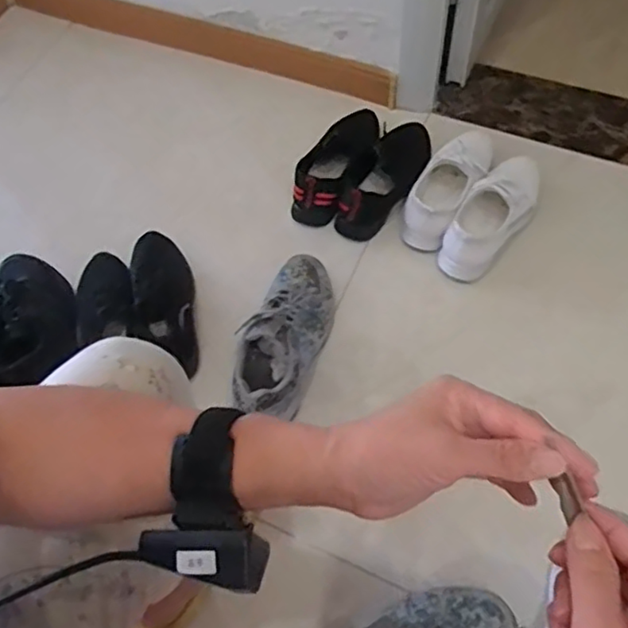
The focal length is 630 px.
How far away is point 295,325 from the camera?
34.47 inches

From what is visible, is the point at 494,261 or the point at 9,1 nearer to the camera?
the point at 494,261

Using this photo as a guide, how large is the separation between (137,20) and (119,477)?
1.191 metres

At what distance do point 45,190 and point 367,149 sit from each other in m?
0.594

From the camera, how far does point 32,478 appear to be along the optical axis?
13.74 inches

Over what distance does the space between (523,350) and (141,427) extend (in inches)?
27.46

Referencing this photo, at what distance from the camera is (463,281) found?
0.985m

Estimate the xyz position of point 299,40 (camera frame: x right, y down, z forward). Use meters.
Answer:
(-0.028, -0.522, 1.179)

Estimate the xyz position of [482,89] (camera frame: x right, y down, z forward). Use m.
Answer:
(0.325, -0.433, 1.197)

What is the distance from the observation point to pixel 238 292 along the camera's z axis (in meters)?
1.011

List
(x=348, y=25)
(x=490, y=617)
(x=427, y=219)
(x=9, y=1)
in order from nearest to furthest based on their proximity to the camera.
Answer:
(x=490, y=617) → (x=427, y=219) → (x=348, y=25) → (x=9, y=1)

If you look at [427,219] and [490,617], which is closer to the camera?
[490,617]

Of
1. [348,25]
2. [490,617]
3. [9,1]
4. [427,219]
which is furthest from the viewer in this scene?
[9,1]

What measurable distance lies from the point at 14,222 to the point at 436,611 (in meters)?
0.931

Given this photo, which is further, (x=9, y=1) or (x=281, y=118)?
(x=9, y=1)

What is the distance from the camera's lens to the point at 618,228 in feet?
3.394

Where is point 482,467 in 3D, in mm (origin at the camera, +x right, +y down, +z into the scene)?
(85, 77, 319)

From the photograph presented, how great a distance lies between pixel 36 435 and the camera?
354 millimetres

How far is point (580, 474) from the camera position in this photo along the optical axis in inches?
12.50

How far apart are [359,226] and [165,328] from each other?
0.351 meters

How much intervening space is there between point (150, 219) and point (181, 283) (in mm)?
221

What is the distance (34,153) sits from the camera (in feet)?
3.854

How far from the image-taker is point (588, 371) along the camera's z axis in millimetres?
910
